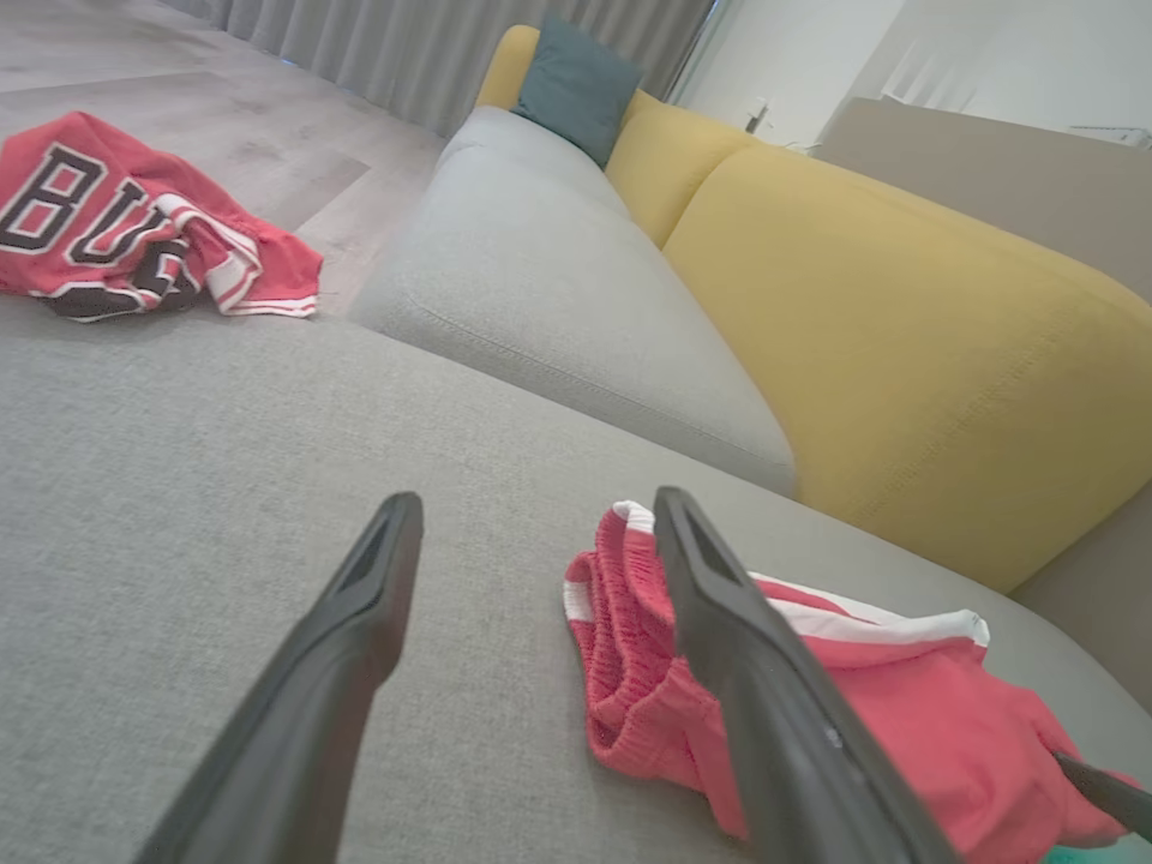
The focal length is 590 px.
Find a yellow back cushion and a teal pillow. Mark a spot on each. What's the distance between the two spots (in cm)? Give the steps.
Yellow back cushion: at (981, 385), depth ≈ 60.7 cm
Teal pillow: at (580, 79), depth ≈ 237.8 cm
Gap in the image plane ≈ 150.3 cm
Depth gap = 237.8 - 60.7 = 177.1 cm
Distance = √(gap in the image plane² + depth gap²) = √(150.3² + 177.1²) = 232.3 cm
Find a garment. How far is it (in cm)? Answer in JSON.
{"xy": [89, 226], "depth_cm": 27.8}
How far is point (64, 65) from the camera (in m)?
1.589
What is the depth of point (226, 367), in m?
0.302
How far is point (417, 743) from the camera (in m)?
0.193
